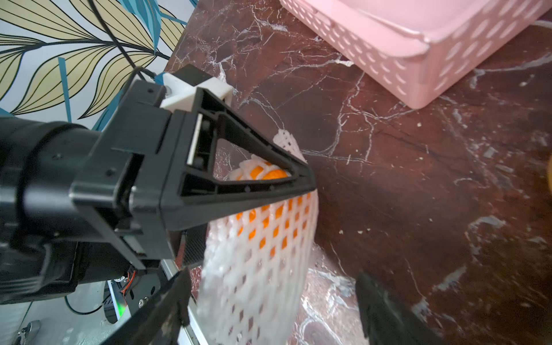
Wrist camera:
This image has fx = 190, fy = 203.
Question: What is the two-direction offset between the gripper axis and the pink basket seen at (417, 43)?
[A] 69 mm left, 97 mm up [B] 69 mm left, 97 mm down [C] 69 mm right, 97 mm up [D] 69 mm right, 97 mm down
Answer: C

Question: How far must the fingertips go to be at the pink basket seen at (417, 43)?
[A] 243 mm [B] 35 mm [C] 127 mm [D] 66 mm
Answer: C

